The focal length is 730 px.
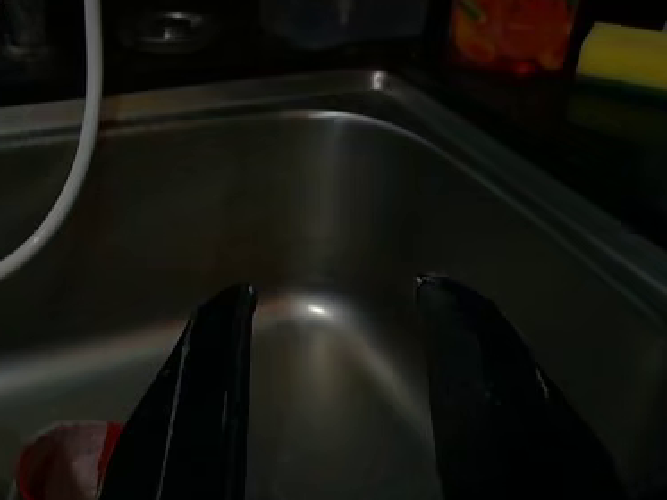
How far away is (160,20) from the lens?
0.513 meters

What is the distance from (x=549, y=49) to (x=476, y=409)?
0.463m

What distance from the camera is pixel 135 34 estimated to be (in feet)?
1.636

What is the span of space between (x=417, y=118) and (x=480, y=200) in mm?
90

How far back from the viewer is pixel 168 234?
512 millimetres

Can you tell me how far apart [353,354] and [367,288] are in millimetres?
52

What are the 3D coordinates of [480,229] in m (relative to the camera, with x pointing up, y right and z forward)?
(0.014, 0.089, 0.444)

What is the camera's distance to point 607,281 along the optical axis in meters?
0.369

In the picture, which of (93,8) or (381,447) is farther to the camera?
(381,447)

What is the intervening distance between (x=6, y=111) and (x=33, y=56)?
50mm

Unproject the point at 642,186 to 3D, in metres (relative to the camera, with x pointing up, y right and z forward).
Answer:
(0.035, 0.164, 0.390)

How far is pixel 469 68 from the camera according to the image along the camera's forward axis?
51.2 centimetres

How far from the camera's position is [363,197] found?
0.519 metres

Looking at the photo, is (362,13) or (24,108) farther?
(362,13)

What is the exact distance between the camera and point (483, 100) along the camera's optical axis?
47.2cm

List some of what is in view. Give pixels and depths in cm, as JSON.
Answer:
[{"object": "cup", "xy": [68, 479], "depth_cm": 42.2}]

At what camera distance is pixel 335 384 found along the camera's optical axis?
537 mm

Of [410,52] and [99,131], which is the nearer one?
[99,131]
